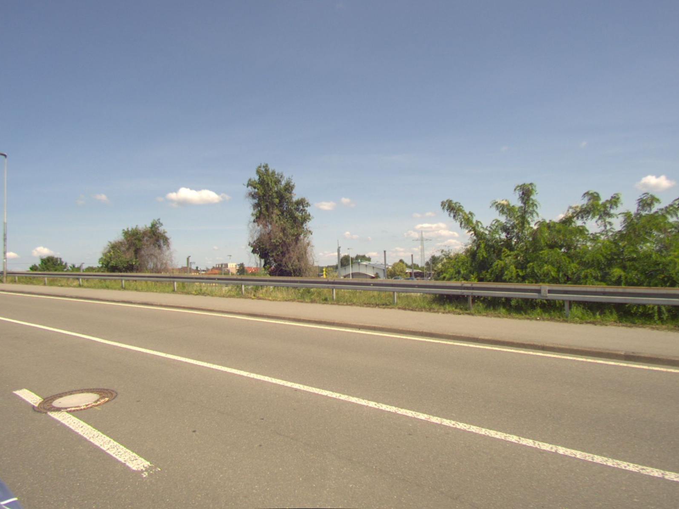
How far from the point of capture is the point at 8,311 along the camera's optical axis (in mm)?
12303

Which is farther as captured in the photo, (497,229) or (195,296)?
(195,296)

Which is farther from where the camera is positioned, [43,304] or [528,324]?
[43,304]

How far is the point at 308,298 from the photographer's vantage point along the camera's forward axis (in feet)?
42.8

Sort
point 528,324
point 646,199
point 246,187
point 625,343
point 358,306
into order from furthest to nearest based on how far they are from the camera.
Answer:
1. point 246,187
2. point 358,306
3. point 646,199
4. point 528,324
5. point 625,343

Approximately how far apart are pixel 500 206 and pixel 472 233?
94cm

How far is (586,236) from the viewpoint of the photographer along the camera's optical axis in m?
10.1

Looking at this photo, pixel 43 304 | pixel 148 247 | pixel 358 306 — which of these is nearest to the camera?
pixel 358 306

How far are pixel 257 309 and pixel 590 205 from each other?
843cm

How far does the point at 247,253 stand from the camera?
17.7 metres

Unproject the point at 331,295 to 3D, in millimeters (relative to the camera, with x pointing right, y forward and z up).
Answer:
(-284, 13226, -1250)

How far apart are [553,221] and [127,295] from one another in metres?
15.3

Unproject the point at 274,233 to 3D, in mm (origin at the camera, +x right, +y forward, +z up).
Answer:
(-2672, 17141, 814)

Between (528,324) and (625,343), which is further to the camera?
(528,324)

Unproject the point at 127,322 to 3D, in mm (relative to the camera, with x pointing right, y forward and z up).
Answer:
(-5122, 9896, -1585)

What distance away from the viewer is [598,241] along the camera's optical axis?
996 cm

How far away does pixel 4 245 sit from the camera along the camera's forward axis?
25.3m

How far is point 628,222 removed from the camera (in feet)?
33.9

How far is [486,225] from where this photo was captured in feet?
35.5

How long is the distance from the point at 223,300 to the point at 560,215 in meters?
10.2

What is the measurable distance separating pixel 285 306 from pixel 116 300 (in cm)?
706

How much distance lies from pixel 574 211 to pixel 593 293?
256 cm

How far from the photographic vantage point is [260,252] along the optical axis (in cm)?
1723
